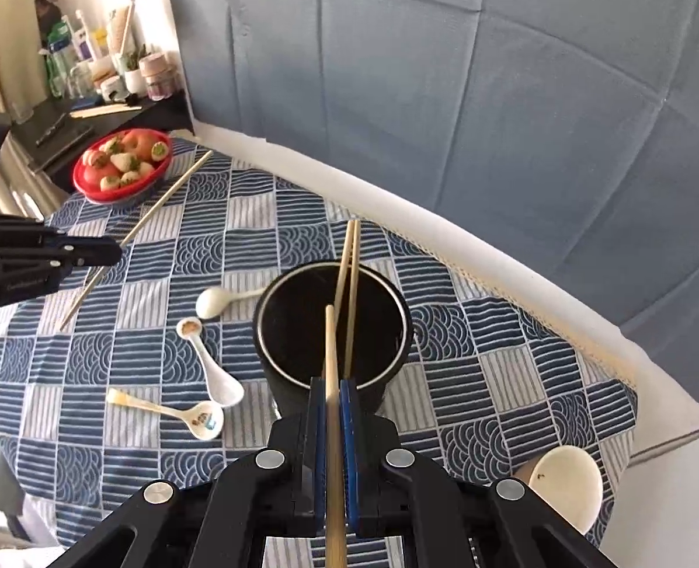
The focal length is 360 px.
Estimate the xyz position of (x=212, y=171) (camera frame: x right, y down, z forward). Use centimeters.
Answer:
(-23.7, -20.0, 57.5)

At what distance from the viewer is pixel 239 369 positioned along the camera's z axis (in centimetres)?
37.4

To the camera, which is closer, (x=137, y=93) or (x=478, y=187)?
(x=478, y=187)

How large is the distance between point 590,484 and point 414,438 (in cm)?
19.9

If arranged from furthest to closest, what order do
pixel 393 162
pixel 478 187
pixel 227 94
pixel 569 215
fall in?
pixel 227 94, pixel 393 162, pixel 478 187, pixel 569 215

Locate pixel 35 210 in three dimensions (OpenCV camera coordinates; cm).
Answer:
(-76.3, -19.4, 61.7)

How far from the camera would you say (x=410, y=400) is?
0.366m

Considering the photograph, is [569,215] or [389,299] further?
[569,215]

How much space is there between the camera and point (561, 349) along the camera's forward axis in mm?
403

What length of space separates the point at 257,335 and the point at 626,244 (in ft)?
1.412

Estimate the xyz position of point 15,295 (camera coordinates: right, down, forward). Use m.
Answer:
(-0.186, 0.004, 0.135)

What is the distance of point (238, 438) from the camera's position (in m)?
0.329

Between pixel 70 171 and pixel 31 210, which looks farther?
pixel 31 210

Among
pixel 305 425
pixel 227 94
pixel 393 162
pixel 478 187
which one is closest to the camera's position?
pixel 305 425

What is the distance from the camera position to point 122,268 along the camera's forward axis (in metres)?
0.442

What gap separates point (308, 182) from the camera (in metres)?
0.596

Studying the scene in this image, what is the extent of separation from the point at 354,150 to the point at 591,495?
0.551m

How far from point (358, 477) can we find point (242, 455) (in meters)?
0.299

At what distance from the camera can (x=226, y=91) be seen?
586 mm

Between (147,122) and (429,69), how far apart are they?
1.948ft

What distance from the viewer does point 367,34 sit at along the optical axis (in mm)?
371

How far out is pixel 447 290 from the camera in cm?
45.6

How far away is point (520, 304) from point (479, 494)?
433 millimetres
